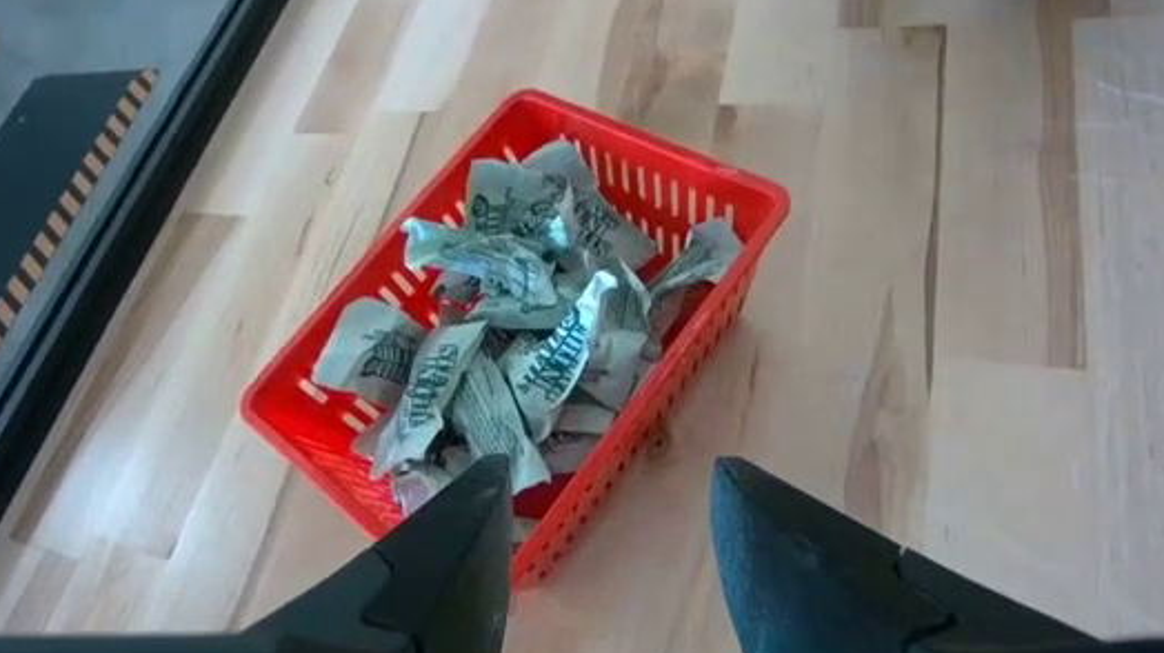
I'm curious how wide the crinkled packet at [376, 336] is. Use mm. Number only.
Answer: 28
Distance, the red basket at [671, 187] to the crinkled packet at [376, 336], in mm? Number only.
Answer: 110
